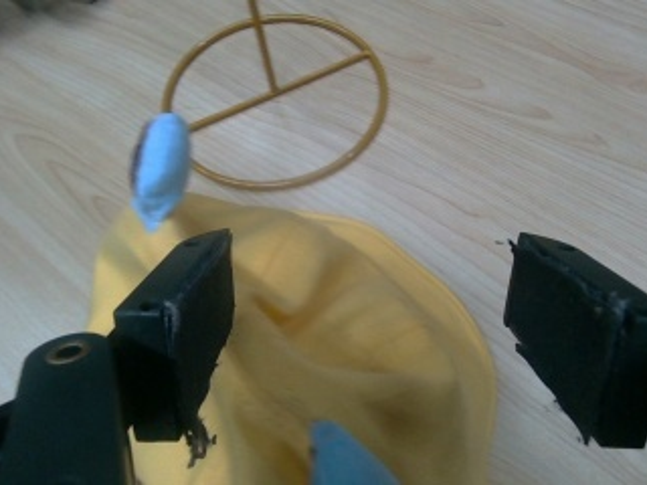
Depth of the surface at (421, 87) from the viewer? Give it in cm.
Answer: I'd say 30.9cm.
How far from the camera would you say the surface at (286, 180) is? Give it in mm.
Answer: Close to 279mm.
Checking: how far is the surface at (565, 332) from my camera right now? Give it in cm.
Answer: The camera is 7.8cm from the surface at (565, 332).
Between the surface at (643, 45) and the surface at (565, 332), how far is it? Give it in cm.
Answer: I'd say 34.1cm.
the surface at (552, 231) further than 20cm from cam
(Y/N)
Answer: Y
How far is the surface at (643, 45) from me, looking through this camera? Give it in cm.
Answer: Its depth is about 31.3cm.
